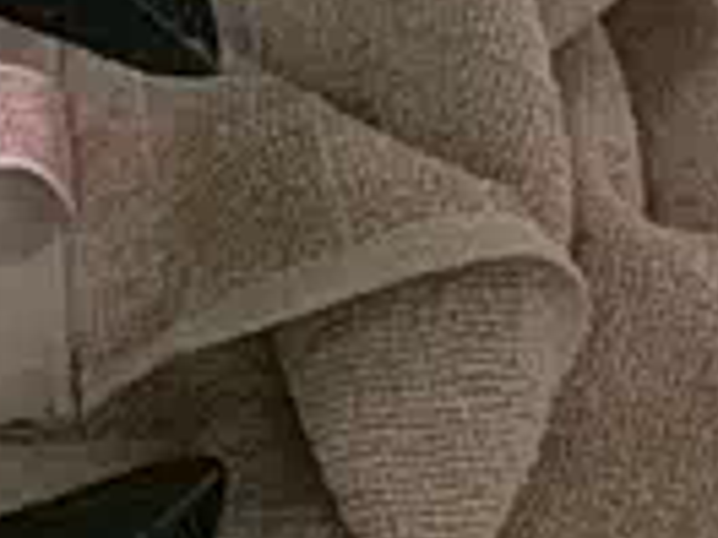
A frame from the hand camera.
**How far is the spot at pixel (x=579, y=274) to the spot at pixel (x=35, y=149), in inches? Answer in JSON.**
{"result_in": 3.9}

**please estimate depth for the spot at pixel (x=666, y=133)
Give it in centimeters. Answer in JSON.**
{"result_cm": 26.6}

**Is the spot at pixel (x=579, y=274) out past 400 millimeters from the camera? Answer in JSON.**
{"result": false}

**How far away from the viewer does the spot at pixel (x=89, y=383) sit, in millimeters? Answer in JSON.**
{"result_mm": 207}

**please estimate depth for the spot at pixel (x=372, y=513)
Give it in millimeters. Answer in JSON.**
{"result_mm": 187}

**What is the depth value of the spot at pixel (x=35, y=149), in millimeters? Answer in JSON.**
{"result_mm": 228}

